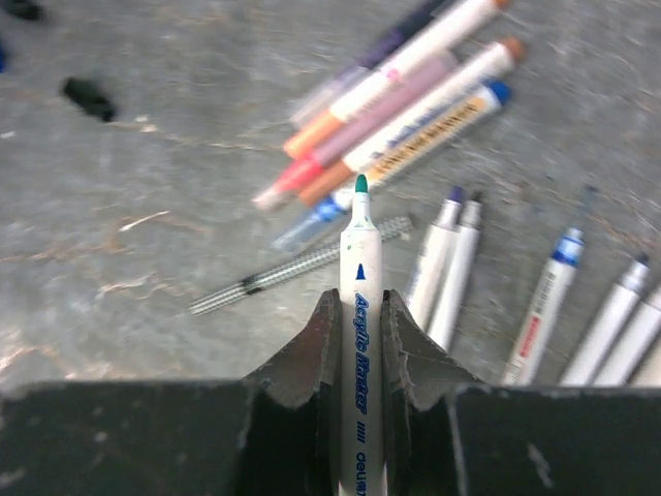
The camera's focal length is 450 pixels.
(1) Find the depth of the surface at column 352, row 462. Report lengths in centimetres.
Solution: approximately 11.0 cm
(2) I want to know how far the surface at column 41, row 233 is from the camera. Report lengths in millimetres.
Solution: approximately 300 mm
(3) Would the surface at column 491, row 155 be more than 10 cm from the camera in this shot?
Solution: yes
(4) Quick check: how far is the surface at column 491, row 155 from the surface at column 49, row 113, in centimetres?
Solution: approximately 26.8 cm
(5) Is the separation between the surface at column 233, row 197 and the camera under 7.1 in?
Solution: no
